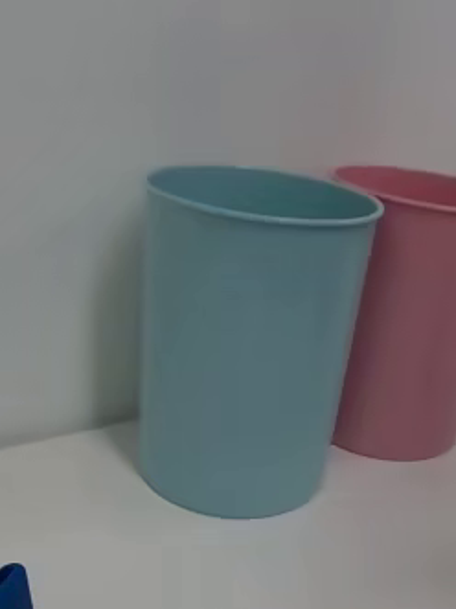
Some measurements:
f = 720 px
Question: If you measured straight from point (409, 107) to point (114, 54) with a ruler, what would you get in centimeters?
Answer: 28.0

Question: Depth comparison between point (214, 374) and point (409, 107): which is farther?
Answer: point (409, 107)

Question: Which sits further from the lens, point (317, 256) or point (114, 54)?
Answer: point (114, 54)

